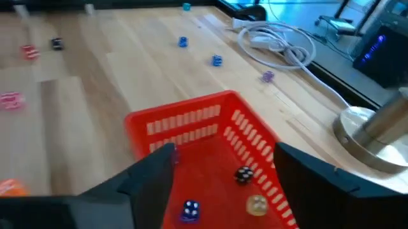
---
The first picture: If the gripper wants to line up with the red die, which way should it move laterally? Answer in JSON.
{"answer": "left"}
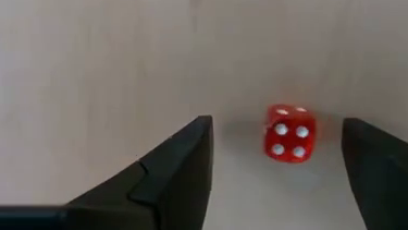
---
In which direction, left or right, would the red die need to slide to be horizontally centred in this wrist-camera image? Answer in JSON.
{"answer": "left"}
